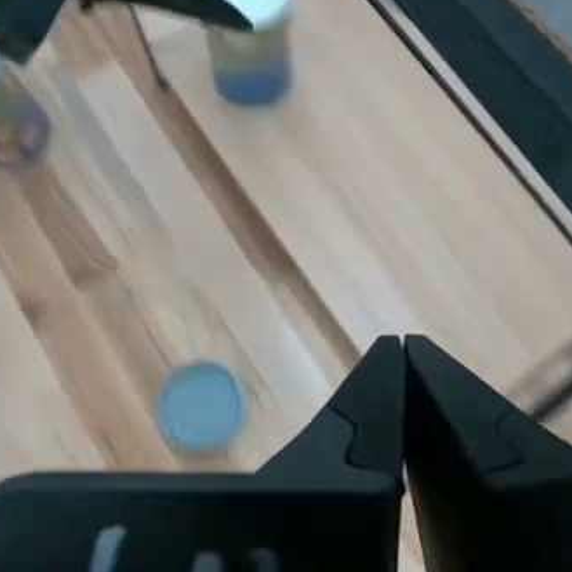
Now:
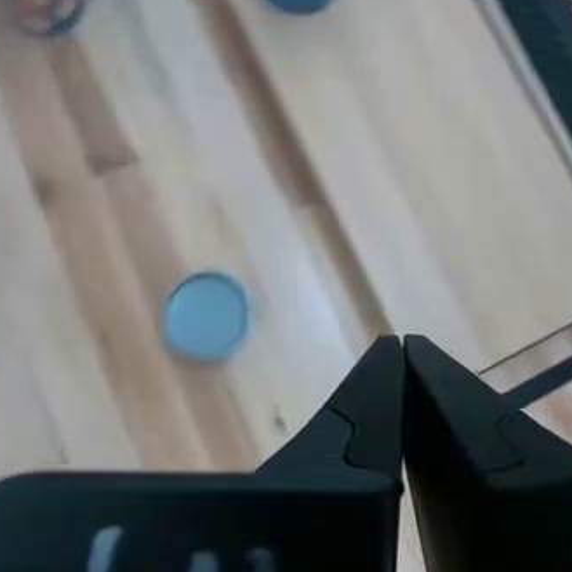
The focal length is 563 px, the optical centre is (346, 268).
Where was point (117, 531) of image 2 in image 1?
on the gripper
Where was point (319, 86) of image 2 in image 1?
[274, 164]
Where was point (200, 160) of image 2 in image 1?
[176, 253]
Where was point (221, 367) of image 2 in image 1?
[225, 455]
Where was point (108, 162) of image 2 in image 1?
[90, 272]
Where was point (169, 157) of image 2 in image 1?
[145, 256]
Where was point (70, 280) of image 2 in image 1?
[67, 392]
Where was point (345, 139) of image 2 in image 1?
[307, 210]
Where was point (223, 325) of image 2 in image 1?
[217, 411]
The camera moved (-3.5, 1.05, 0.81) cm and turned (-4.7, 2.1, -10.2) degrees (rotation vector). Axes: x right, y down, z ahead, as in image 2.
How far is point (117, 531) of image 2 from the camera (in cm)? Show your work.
Same point in image 1: it moves with the camera, so can't triangulate
Depth: about 3.3 cm
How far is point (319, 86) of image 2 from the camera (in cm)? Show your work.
Same point in image 1: (274, 164)
Lens distortion: small
Without the rotation = (274, 164) rotated by (4.7, -2.1, 10.2) degrees = (276, 102)
Parallax in x = 276 - 319 = -43 px
Pixels from centre = 276 - 346 = -70 px
Depth = (focal length * move right - pixels from centre * move ahead) / parallax = (563 * (-3.5) - (-70) * 0.81) / (-43) = (-1970.5 - (-56.7)) / (-43) = -1913.8 / (-43) = 44.5 cm
